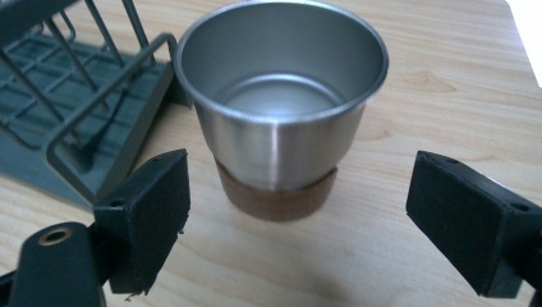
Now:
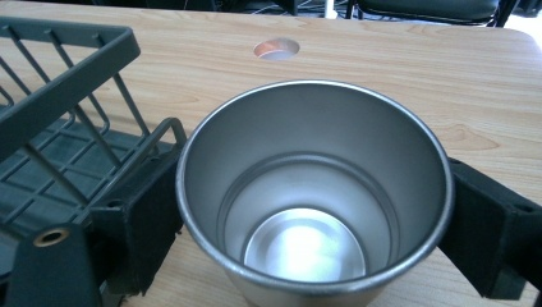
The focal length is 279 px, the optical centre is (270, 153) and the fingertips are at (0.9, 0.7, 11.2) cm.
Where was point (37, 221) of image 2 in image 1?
[39, 121]
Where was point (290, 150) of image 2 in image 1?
[271, 69]
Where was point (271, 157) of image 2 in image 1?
[255, 74]
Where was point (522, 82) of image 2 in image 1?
[487, 40]
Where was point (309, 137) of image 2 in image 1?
[287, 52]
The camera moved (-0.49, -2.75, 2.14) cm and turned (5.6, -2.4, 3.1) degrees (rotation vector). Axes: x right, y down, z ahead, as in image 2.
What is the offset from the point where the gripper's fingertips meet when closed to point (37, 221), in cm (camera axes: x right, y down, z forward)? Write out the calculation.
Same point in image 1: (39, 121)
Lens distortion: small
Corrected for the turn = (39, 121) rotated by (-5.6, 2.4, -3.1) degrees = (58, 161)
Shift in y = 161 - 221 = -60 px
Pixels from centre = 161 - 153 = 8 px
Depth = (focal length × move down - pixels from centre × move ahead) / shift = (279 × (-2.75) - 8 × 2.14) / (-60) = (-767.25 - 17.12) / (-60) = -784.37 / (-60) = 13.1 cm
Right of the camera ≈ -11.1 cm
Down from the camera ≈ 3.3 cm
Offset = (right, down, depth) - fingertips = (-11.1, 3.3, 13.1) - (0.9, 0.7, 11.2) = (-12.0, 2.6, 1.9) cm
Between the fingers? no
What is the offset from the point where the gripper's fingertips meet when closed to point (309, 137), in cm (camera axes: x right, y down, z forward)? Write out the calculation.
Same point in image 1: (287, 52)
Lens distortion: small
Corrected for the turn = (287, 52) rotated by (-5.6, 2.4, -3.1) degrees = (293, 81)
Shift in y = 81 - 137 = -56 px
Pixels from centre = 81 - 153 = -72 px
Depth = (focal length × move down - pixels from centre × move ahead) / shift = (279 × (-2.75) - (-72) × 2.14) / (-56) = (-767.25 - (-154.08)) / (-56) = -613.17 / (-56) = 10.9 cm
Right of the camera = (x - centre x) × depth / focal length = (309 - 270) × 10.9 / 279 = 1.5 cm
Down from the camera = (y - centre y) × depth / focal length = (137 - 153) × 10.9 / 279 = -0.6 cm
Offset = (right, down, depth) - fingertips = (1.5, -0.6, 10.9) - (0.9, 0.7, 11.2) = (0.6, -1.3, -0.3) cm
Between the fingers? maybe
